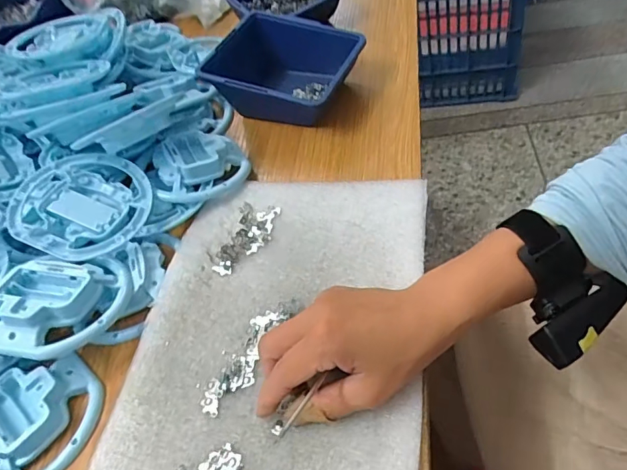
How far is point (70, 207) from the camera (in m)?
0.39
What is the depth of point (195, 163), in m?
0.43
